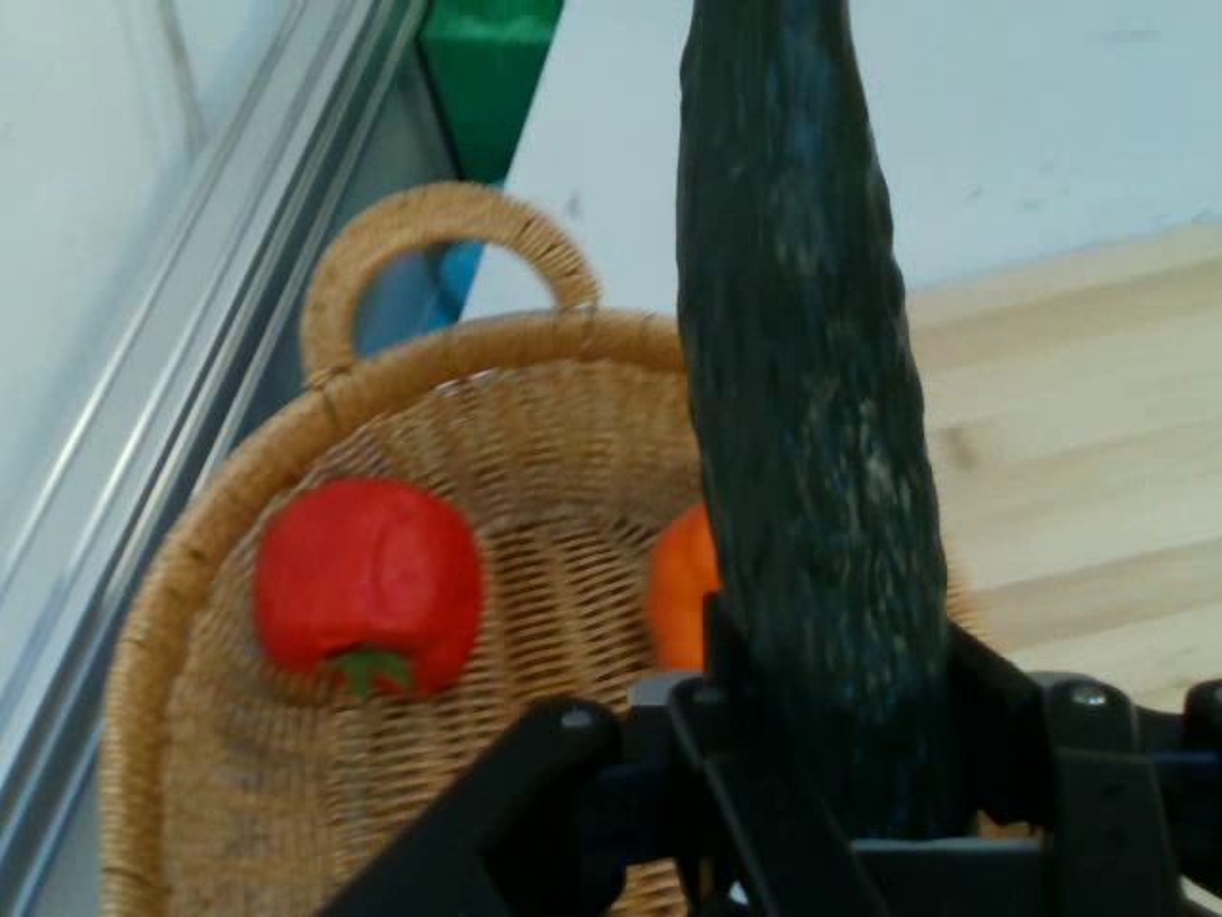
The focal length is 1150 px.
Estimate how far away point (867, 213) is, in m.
0.143
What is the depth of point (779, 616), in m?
0.147
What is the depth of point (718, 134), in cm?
14.5
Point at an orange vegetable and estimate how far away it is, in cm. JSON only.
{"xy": [684, 577], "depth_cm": 36.5}
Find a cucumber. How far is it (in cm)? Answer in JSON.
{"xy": [808, 405], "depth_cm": 14.3}
